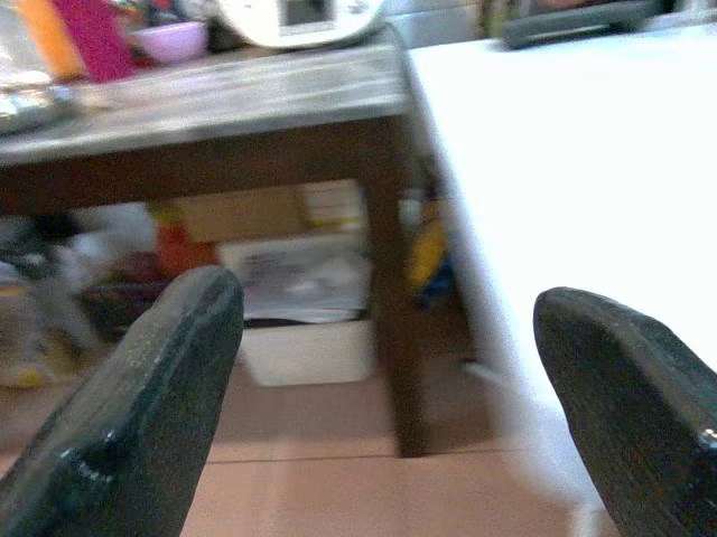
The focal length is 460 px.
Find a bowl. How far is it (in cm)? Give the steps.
Position in the image: (173, 44)
Endpoints: (144, 48), (208, 37)
Apparent span = sqrt((208 - 144)^2 + (48 - 37)^2) = 65 px
Physical span ≈ 12.8 cm
Distance from the camera = focal length * physical span / apparent span = 460 * 12.8 / 65 = 90.6 cm
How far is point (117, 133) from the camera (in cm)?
51.3
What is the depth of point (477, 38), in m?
1.041
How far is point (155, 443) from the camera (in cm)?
6.2
